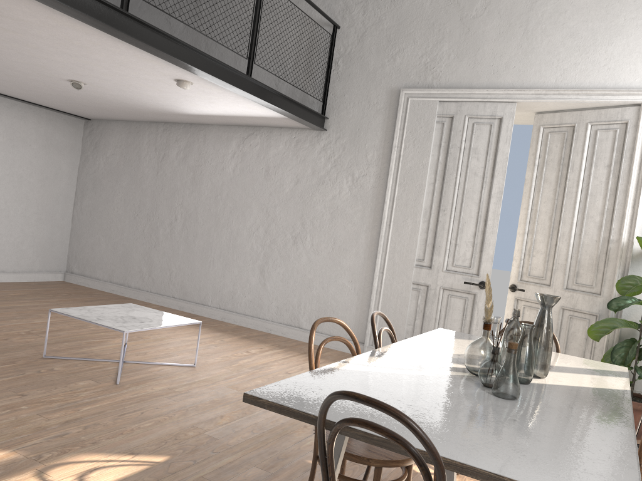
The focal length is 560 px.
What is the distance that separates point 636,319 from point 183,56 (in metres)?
4.43

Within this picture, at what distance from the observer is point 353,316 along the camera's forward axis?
616 cm

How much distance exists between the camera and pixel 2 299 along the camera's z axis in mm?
6457

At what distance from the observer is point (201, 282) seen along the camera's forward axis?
23.6 feet

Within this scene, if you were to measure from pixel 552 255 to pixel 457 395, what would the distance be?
3.89m

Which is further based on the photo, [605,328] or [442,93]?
[442,93]

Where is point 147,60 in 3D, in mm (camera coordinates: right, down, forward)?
(-1383, -1476, 4435)

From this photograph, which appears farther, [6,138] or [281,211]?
[6,138]

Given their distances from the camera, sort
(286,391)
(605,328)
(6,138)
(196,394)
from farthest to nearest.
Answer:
(6,138) > (605,328) > (196,394) > (286,391)

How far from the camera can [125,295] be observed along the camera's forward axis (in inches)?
306

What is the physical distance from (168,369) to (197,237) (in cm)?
292

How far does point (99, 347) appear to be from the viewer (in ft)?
16.3

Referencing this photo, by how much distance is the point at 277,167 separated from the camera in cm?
671

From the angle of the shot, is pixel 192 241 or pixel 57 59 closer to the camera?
pixel 57 59

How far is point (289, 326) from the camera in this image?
6522 mm

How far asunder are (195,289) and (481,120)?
4069mm

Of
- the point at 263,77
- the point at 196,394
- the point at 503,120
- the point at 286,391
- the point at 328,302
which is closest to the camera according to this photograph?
the point at 286,391

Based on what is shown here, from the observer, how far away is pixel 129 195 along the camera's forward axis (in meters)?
7.86

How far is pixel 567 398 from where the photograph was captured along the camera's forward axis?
224 centimetres

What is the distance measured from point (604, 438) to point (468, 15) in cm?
494

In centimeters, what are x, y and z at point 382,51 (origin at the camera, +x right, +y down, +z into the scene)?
(67, -214, 613)

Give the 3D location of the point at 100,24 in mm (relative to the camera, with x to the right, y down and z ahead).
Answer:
(-1439, -1446, 3630)

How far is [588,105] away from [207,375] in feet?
14.0
